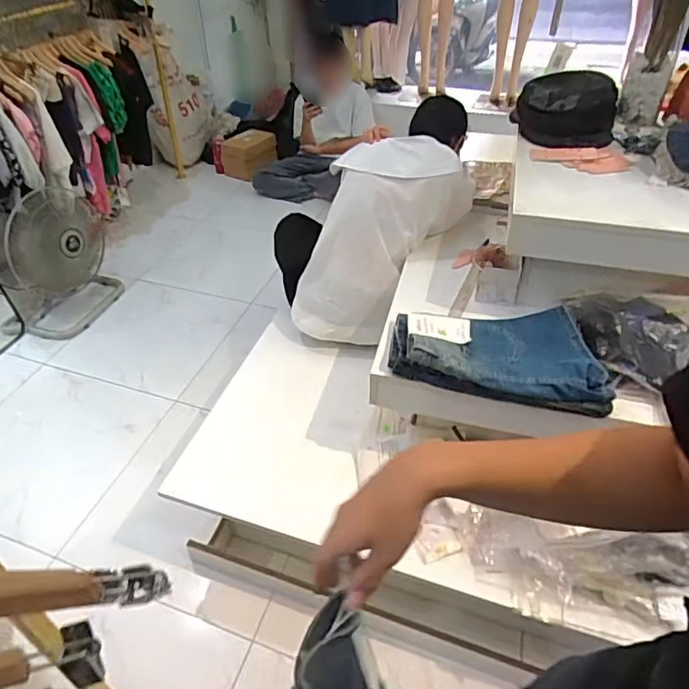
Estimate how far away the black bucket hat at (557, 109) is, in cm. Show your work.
Edge pixels: (510, 114), (616, 114)
True size: about 27.2 cm
Size in pixels = 616 - 510 = 106 px
Focal length: about 540 px
Distance = focal length * true size / size in pixels = 540 * 27.2 / 106 = 138.6 cm
